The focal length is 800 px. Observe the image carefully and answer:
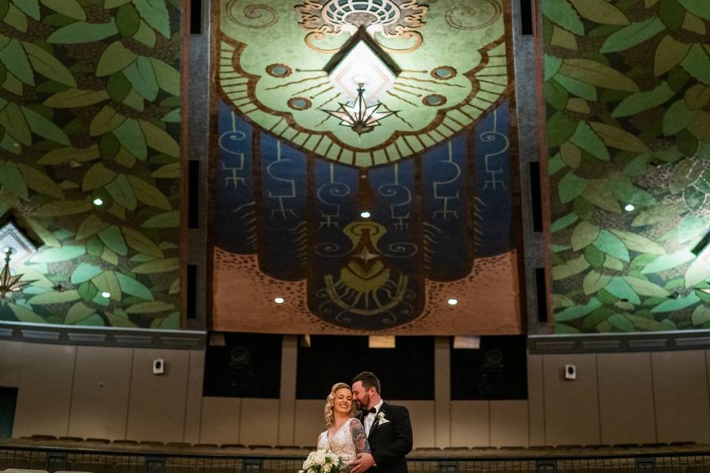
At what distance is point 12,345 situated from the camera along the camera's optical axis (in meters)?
13.3

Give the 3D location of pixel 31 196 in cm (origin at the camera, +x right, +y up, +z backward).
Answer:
(-450, 55, -1116)

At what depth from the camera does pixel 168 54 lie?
983 cm

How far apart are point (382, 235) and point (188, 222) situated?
9.51ft

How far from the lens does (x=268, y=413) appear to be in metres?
13.3

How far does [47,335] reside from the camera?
13359 millimetres

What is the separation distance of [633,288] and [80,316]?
887 centimetres

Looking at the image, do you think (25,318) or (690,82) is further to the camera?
(25,318)

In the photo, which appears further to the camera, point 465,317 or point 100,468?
point 465,317

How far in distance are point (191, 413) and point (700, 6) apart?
955 centimetres

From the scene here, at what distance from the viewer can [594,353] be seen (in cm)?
1330

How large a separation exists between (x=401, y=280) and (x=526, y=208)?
90.8 inches

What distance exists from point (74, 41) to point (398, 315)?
21.2 ft

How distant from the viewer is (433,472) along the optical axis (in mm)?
10141

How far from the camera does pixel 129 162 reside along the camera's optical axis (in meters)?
10.8

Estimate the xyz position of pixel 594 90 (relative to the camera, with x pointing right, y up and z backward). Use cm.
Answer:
(297, 181, -993)

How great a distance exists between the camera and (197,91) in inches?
411

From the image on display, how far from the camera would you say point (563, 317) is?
13.0m

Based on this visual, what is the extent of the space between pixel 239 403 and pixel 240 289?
206 cm

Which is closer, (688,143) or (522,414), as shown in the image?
(688,143)

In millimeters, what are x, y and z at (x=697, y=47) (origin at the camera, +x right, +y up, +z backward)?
(3901, 2151, -9141)
